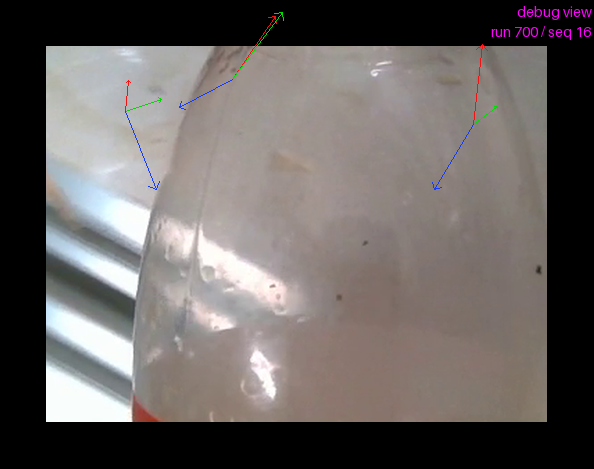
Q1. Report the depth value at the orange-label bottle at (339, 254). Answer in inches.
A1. about 2.5 in

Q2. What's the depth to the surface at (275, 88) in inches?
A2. about 2.9 in

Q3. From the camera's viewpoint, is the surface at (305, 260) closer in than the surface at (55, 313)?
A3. yes

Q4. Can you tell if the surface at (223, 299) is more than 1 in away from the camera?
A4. yes

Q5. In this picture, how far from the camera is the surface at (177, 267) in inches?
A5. about 2.8 in

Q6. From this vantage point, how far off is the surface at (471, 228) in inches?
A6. about 2.6 in

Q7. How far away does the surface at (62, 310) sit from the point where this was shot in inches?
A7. about 6.2 in

